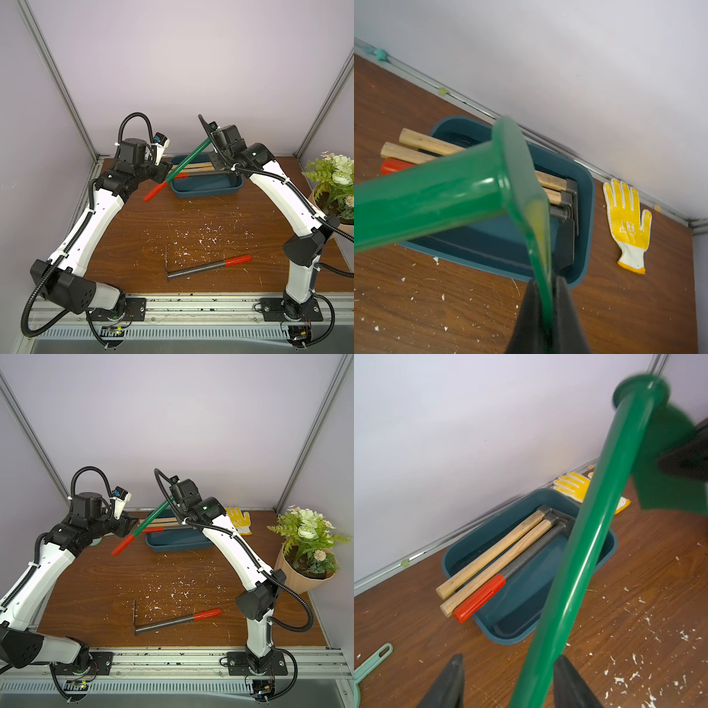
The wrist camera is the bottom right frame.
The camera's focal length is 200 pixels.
Tell me the along-axis distance from the gripper's tips to the red grip at <481, 598>. (in mm) Use a full sentence.

The approach depth from the fingertips to the red grip at <481, 598> is about 216 mm.

right shift needed to reach the red grip at <481, 598>?

No

